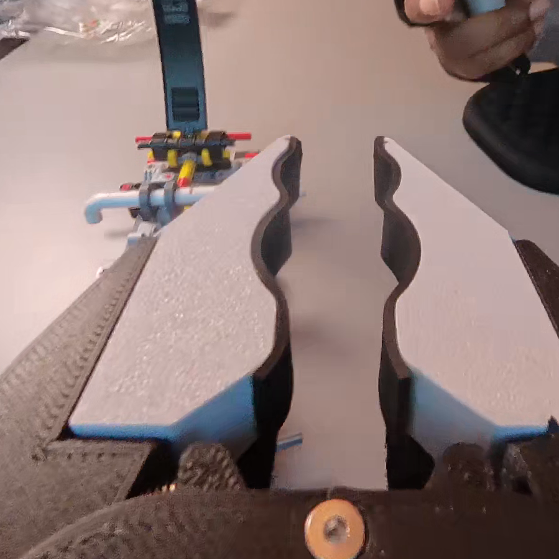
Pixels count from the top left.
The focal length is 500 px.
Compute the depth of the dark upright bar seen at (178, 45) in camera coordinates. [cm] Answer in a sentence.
The dark upright bar seen at (178, 45) sits about 27.1 centimetres away.

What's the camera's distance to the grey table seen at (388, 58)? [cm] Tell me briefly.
43.2 centimetres or so.

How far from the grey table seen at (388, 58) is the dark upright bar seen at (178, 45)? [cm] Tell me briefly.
Best guess: 23.9 centimetres.

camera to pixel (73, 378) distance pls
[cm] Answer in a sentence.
It's roughly 7.7 centimetres from the lens.

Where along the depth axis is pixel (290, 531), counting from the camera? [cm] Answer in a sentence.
It's about 5.6 centimetres away.

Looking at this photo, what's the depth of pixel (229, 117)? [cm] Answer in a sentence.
The camera is 39.8 centimetres from pixel (229, 117).

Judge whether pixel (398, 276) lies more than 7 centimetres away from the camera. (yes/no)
Yes

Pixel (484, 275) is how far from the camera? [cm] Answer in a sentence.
I'd say 8.4 centimetres.

